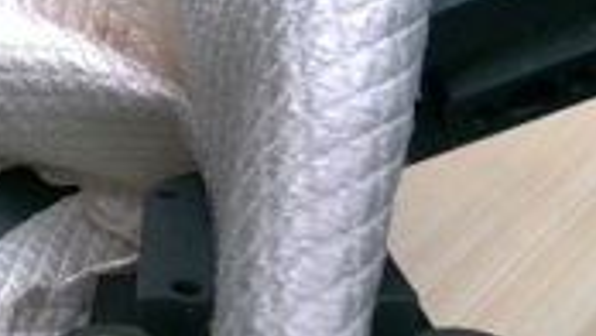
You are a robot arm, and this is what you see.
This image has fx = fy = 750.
3D dist the spot at pixel x=183, y=228 to the white cloth at pixel x=275, y=135 (inches) = 1.0
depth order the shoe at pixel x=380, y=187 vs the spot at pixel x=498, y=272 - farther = Can't see any shoe
